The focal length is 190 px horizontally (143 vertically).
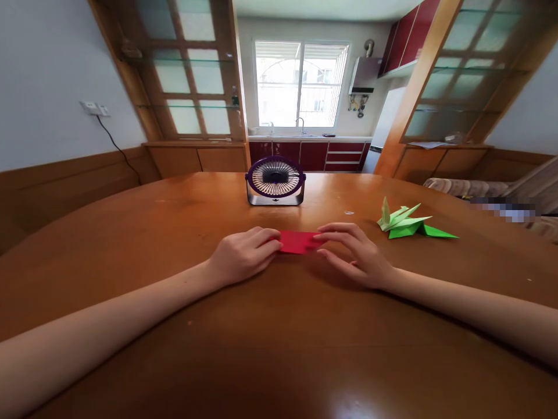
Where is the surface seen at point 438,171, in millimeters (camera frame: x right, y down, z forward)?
(1612, -504, 1842)

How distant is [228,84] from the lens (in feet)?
5.099

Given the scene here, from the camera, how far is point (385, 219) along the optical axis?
40.8 cm

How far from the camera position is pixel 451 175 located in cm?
191.4

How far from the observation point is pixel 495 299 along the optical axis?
0.204 metres

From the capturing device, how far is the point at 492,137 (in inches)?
67.80

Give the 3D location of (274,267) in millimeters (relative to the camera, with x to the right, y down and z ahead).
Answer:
(-8, 132, 317)

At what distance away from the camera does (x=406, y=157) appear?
67.66 inches

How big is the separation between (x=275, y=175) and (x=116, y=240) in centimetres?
39.8

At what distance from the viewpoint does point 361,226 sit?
437 mm

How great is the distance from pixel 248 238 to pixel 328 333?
17.6cm

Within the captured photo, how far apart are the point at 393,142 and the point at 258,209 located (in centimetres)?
195.3

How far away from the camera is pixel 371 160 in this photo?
2627mm

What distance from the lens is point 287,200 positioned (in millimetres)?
554

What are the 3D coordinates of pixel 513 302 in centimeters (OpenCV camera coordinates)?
(26.2, 13.8, 20.0)
